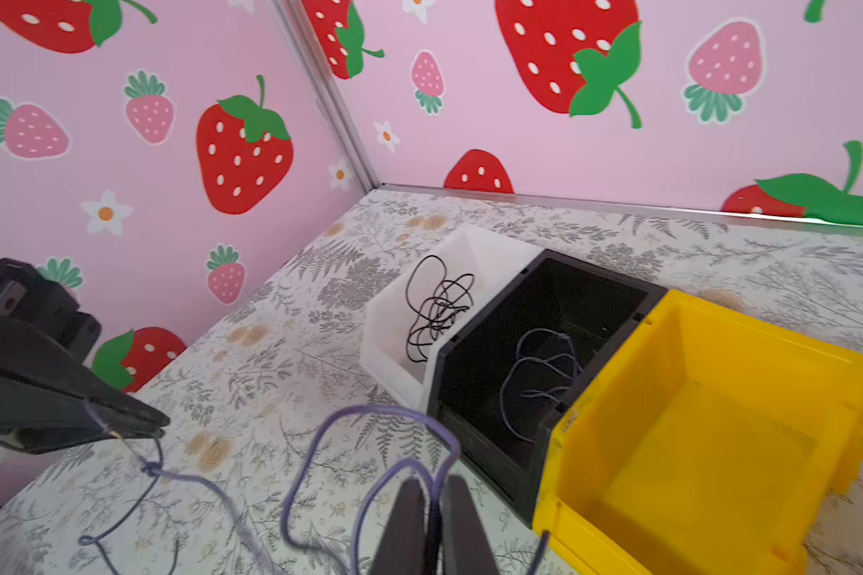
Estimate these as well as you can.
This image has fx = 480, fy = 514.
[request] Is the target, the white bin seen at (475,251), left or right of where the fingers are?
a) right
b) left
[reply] a
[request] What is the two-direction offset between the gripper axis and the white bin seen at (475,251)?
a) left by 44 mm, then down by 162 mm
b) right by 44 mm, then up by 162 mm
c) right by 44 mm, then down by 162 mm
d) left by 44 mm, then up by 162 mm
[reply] c
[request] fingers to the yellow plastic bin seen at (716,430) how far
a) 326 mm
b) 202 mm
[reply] a
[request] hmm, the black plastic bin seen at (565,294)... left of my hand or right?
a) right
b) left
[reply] a
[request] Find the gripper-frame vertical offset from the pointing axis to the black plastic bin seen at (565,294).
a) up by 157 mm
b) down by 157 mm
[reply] b
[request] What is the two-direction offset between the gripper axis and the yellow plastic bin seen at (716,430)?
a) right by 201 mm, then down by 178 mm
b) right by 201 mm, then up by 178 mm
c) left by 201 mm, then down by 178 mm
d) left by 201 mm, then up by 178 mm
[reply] a
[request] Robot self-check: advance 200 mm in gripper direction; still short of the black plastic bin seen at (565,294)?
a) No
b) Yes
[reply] b
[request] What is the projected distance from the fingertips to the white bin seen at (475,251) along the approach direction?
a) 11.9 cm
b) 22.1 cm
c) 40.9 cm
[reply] c
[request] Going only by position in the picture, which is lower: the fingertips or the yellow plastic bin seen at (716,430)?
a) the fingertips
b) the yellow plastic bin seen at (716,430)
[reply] a
